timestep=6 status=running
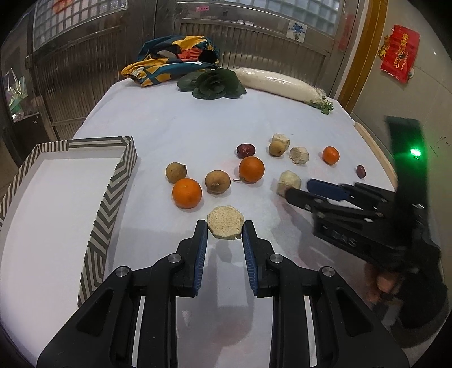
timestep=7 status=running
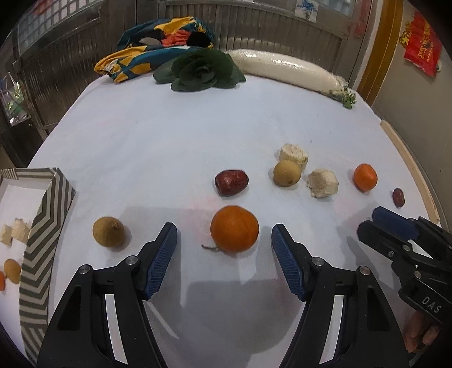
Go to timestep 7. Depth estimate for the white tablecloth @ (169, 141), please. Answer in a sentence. The white tablecloth @ (169, 141) sits 7.2 inches from the camera.
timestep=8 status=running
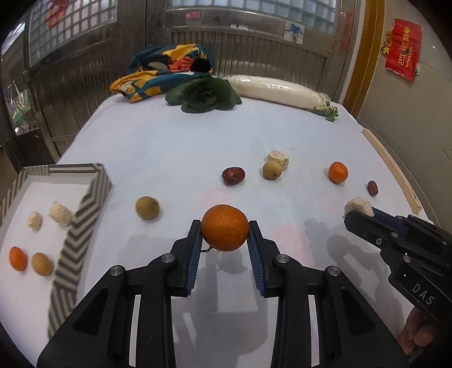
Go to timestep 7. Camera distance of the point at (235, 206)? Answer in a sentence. The point at (235, 206) appears at a camera distance of 4.4 inches.
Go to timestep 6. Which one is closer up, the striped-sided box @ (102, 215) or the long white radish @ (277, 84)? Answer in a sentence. For the striped-sided box @ (102, 215) versus the long white radish @ (277, 84), closer to the camera is the striped-sided box.
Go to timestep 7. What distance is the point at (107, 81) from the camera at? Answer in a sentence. The z-distance from the camera to the point at (107, 81) is 12.4 inches.
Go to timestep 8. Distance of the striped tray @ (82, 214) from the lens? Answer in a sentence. Relative to the camera, the striped tray @ (82, 214) sits at a depth of 5.1 inches.
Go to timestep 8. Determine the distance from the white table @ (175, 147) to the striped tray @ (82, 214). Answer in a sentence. The white table @ (175, 147) and the striped tray @ (82, 214) sit about 6.6 inches from each other.
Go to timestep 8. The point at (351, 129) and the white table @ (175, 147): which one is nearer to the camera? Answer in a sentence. Of the white table @ (175, 147) and the point at (351, 129), the one nearer the lens is the white table @ (175, 147).
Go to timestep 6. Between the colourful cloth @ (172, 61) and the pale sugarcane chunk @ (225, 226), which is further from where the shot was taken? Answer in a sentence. Comparing the pale sugarcane chunk @ (225, 226) with the colourful cloth @ (172, 61), the object at greater depth is the colourful cloth.
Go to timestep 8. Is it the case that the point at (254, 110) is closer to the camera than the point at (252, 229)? no
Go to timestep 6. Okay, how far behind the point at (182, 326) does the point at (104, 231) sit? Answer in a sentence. The extra depth of the point at (104, 231) over the point at (182, 326) is 1.0 inches.
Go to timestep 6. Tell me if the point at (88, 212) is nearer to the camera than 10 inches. yes
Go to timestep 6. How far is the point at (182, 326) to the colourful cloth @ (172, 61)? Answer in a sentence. A string stretched from the point at (182, 326) to the colourful cloth @ (172, 61) would measure 22.8 inches.
